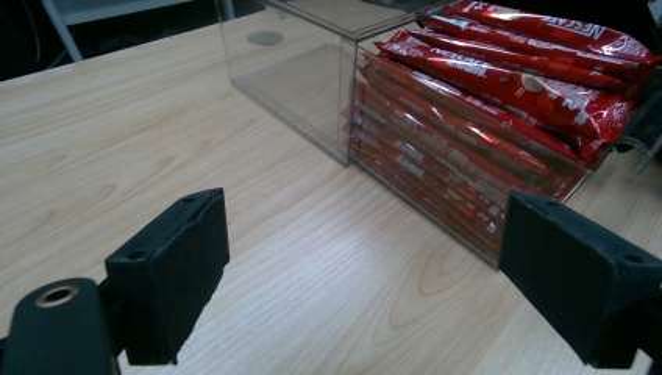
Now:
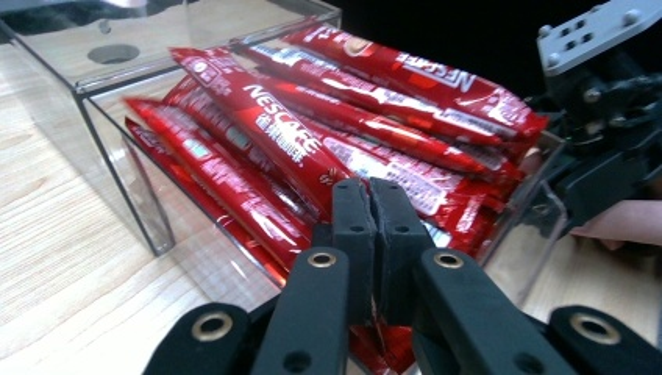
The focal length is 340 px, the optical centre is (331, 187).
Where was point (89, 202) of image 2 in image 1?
[289, 133]
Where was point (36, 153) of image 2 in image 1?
[242, 103]
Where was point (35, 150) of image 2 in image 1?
[240, 101]
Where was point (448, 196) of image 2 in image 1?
[591, 102]
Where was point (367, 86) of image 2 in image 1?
[522, 38]
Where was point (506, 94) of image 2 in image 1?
[630, 39]
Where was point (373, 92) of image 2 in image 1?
[528, 42]
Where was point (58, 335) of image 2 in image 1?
[301, 206]
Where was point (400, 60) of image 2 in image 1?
[544, 20]
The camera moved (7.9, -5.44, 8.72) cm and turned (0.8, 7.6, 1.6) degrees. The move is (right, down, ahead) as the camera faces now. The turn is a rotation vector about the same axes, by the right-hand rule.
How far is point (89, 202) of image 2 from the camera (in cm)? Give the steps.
In image 1: (289, 133)
Lens distortion: small
Without the rotation = (289, 133) rotated by (-0.8, -7.6, -1.6) degrees = (241, 138)
Parallax in x = 241 - 89 = 152 px
Pixels from centre = 241 - 331 = -90 px
Depth = (focal length × move right - pixels from centre × move ahead) / parallax = (340 × 7.9 - (-90) × 8.72) / 152 = (2686 - (-784.8)) / 152 = 3470.8 / 152 = 22.8 cm
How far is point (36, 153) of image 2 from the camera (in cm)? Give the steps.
In image 1: (242, 103)
Lens distortion: small
Without the rotation = (242, 103) rotated by (-0.8, -7.6, -1.6) degrees = (190, 108)
Parallax in x = 190 - 36 = 154 px
Pixels from centre = 190 - 331 = -141 px
Depth = (focal length × move right - pixels from centre × move ahead) / parallax = (340 × 7.9 - (-141) × 8.72) / 154 = (2686 - (-1229.52)) / 154 = 3915.52 / 154 = 25.4 cm
